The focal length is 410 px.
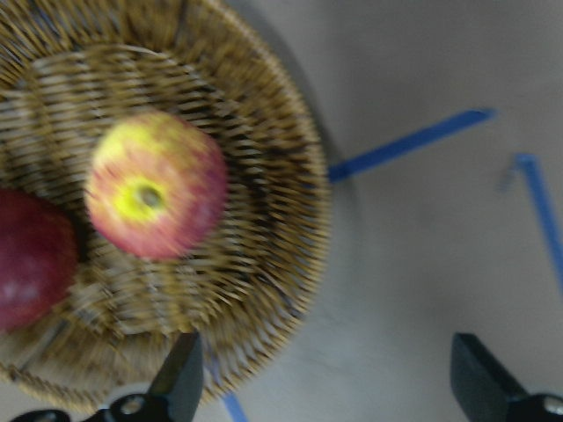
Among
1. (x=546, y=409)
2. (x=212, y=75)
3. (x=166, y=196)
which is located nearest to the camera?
(x=546, y=409)

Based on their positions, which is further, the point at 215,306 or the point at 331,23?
the point at 215,306

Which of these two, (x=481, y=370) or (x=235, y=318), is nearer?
(x=481, y=370)

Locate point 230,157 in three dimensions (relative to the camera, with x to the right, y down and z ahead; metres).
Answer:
(-0.036, -0.032, 0.250)

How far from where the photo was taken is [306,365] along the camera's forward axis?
289 mm

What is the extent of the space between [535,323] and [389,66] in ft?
0.644

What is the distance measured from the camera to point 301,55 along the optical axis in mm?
239

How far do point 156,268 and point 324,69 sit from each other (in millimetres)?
165

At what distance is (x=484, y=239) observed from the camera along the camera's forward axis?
262mm

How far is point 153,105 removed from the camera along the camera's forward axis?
245 mm

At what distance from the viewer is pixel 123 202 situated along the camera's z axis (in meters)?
0.205

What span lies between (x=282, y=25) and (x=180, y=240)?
0.135 metres

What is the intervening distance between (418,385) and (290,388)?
0.090 metres

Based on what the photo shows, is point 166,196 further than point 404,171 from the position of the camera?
No

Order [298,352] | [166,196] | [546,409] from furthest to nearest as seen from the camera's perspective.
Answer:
[298,352]
[166,196]
[546,409]

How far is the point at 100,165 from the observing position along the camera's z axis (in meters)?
0.205

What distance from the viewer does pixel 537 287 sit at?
26.9 cm

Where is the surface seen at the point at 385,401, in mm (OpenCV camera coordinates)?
(69, 136, 293)

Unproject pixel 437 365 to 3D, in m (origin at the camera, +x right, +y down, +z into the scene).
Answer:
(0.103, 0.107, 0.285)

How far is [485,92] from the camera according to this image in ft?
0.789

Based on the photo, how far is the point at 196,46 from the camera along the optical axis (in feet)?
0.737

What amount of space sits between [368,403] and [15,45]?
12.62 inches
